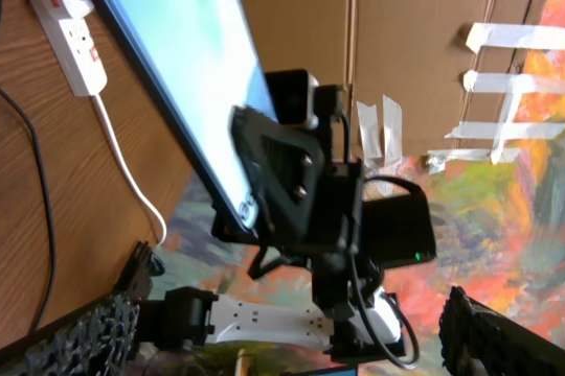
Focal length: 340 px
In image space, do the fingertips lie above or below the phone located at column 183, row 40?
Below.
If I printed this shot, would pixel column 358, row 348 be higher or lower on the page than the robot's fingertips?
Lower.
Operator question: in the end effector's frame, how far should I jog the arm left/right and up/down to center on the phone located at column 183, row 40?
Left: 39 mm, up: 67 mm.
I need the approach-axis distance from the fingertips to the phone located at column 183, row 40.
63 mm.
